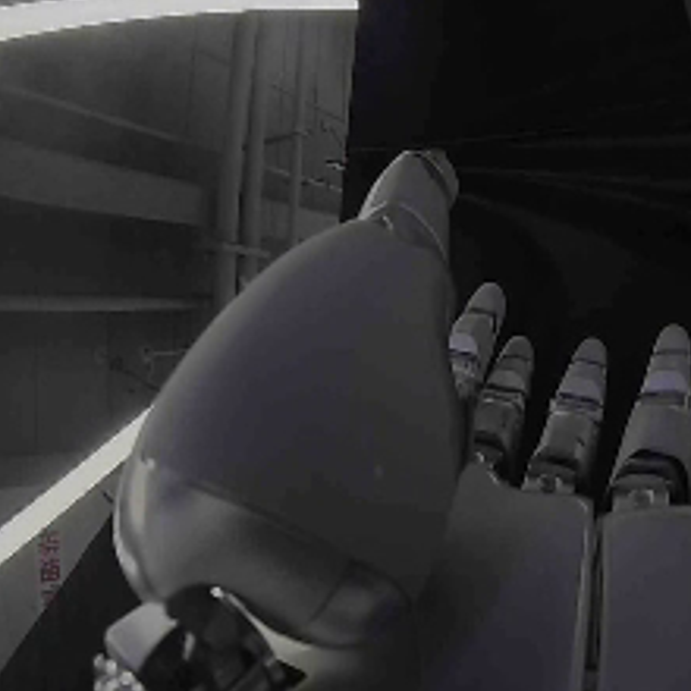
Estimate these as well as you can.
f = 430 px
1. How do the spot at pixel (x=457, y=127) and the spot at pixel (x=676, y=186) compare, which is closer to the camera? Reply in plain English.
Between the spot at pixel (x=457, y=127) and the spot at pixel (x=676, y=186), the lens is nearest to the spot at pixel (x=676, y=186).
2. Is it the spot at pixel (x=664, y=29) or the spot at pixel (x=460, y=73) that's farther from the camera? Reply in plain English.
Of the spot at pixel (x=664, y=29) and the spot at pixel (x=460, y=73), the more remote from the camera is the spot at pixel (x=460, y=73).
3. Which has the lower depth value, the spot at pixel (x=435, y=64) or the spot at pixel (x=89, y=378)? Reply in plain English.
In this photo, of the spot at pixel (x=435, y=64) and the spot at pixel (x=89, y=378), the one closer to the camera is the spot at pixel (x=435, y=64).
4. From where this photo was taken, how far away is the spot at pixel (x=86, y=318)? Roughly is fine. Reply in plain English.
Seen from the camera, the spot at pixel (x=86, y=318) lies at a depth of 222 centimeters.
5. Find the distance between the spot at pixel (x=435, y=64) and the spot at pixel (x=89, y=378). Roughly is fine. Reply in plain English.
From the spot at pixel (x=435, y=64) to the spot at pixel (x=89, y=378) it is 226 centimeters.
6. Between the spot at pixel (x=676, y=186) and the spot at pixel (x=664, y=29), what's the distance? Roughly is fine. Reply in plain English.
The real-world distance between the spot at pixel (x=676, y=186) and the spot at pixel (x=664, y=29) is approximately 37 centimeters.
